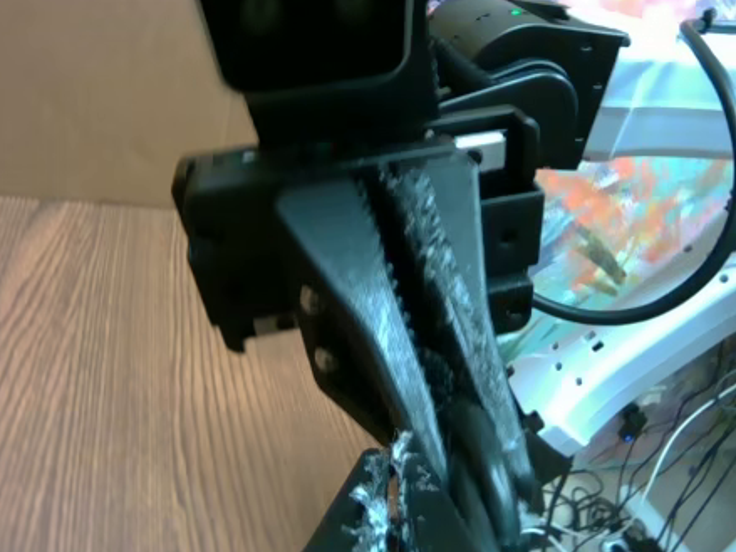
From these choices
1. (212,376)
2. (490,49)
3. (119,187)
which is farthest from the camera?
(119,187)

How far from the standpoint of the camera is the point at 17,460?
442 millimetres

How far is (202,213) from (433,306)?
63 mm

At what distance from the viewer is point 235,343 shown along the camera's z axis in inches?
6.95

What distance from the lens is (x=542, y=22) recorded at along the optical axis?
0.205 metres

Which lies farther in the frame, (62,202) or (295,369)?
(62,202)

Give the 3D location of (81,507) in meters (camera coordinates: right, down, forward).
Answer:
(-0.217, 0.176, 0.423)

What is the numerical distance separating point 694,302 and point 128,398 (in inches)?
18.82

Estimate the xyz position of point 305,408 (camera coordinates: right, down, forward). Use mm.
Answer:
(-62, 135, 558)

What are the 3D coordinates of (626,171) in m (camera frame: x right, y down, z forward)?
(0.498, -0.200, 1.021)

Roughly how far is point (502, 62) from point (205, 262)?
5.36 inches

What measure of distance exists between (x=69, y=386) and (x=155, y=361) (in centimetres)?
7.8

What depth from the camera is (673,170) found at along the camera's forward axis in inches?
41.34

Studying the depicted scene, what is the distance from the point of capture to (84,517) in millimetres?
416

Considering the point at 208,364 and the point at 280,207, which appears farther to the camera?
the point at 208,364

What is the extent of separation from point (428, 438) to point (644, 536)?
1.722 metres

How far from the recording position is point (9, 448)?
0.449 meters

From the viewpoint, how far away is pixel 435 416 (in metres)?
0.100

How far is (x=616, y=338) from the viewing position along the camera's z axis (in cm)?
35.6

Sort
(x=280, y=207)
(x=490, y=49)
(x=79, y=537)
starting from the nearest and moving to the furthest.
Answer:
(x=280, y=207), (x=490, y=49), (x=79, y=537)

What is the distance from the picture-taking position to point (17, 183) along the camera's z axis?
0.730 metres

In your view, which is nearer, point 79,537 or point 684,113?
point 684,113

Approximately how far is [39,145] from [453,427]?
2.522 ft
